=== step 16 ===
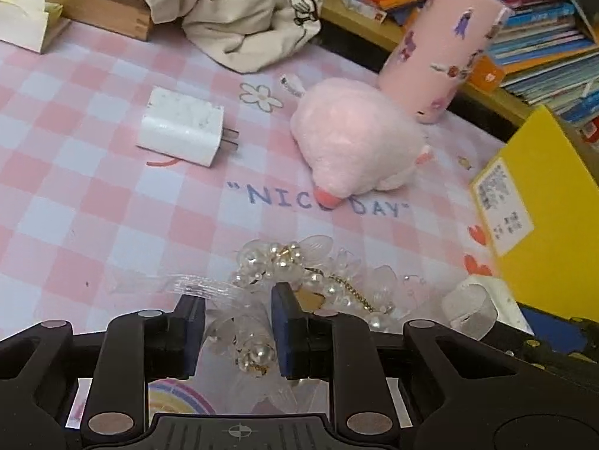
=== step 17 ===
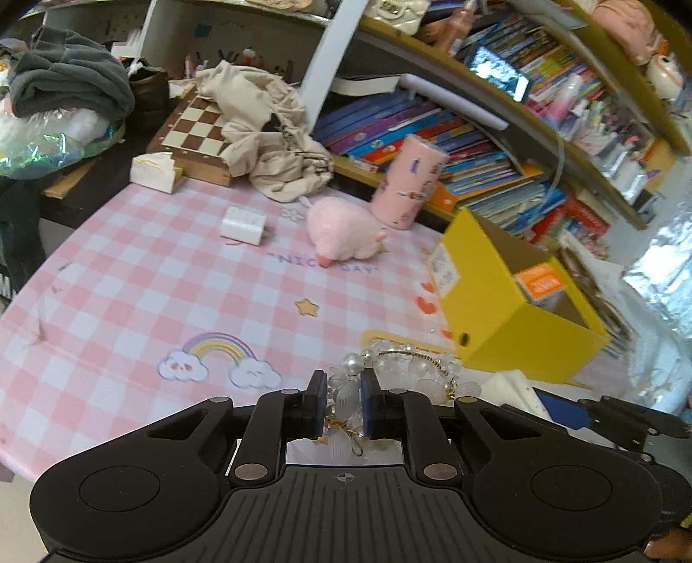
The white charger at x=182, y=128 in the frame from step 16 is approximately 1.7 inches in width.
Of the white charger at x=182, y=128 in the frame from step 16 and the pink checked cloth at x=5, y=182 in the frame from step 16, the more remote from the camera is the white charger.
